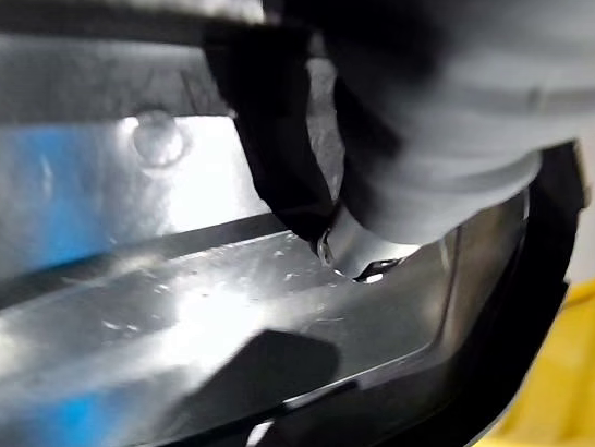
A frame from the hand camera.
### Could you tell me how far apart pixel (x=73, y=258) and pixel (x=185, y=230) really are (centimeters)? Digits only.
3.1

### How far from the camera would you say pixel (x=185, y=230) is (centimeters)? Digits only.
10.5

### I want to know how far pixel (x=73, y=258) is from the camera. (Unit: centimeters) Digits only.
9.6

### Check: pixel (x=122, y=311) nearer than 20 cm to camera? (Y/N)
Y.

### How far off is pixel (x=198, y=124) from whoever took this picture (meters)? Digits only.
0.100

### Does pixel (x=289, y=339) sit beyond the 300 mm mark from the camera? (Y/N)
N.

